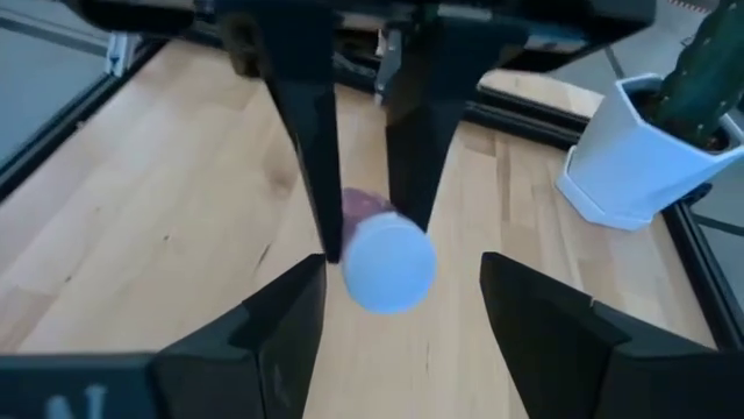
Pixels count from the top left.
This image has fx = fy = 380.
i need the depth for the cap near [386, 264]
102 mm
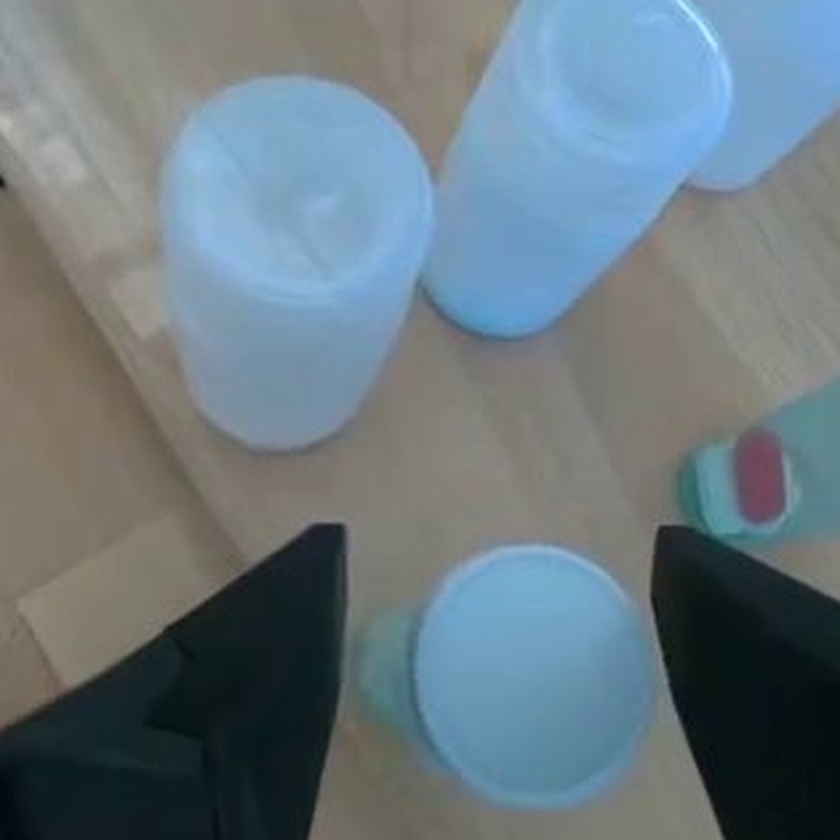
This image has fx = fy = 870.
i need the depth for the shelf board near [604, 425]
164 mm
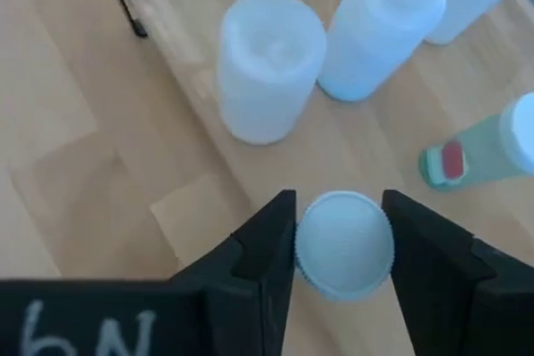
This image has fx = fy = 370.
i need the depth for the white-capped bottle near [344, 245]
92 mm
